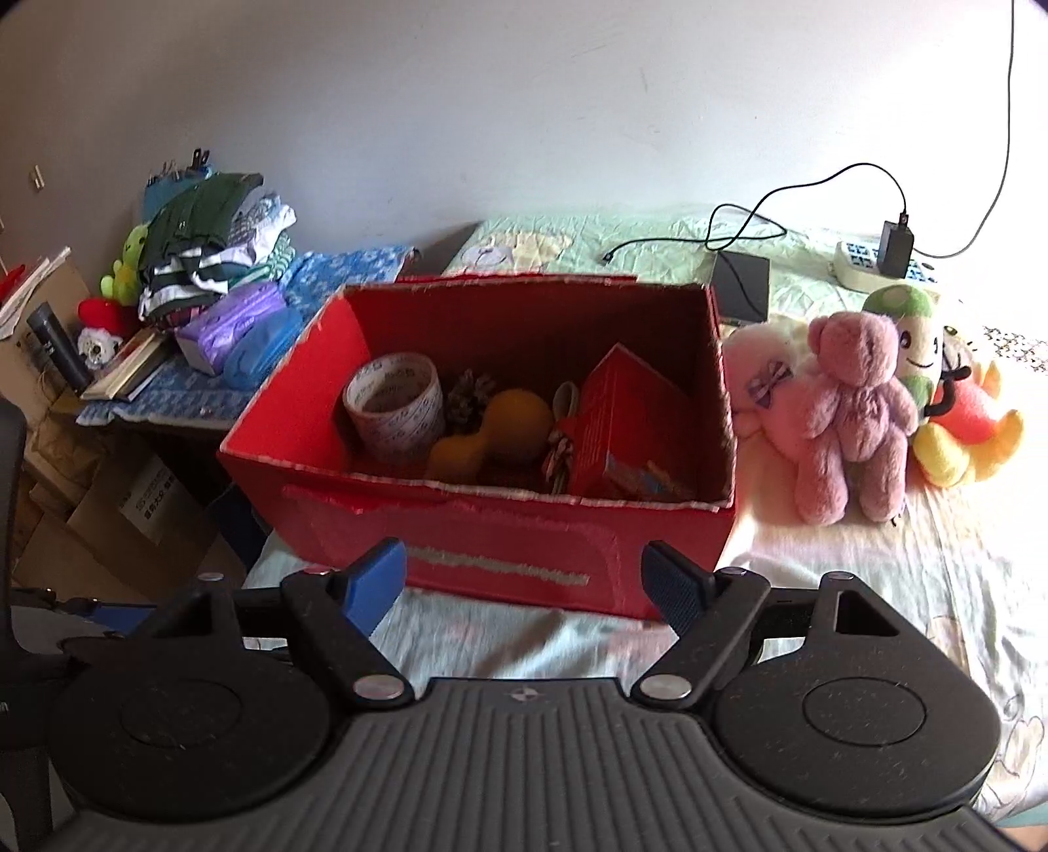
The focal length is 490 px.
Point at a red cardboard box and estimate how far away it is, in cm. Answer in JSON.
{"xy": [498, 544], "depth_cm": 24.3}
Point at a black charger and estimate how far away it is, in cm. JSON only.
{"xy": [896, 248], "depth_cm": 44.3}
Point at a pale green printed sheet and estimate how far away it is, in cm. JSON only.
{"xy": [917, 568], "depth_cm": 26.6}
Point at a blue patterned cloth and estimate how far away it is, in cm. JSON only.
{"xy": [197, 387], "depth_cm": 56.5}
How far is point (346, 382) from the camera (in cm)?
39.3
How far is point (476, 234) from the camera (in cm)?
71.5
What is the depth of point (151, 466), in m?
1.052
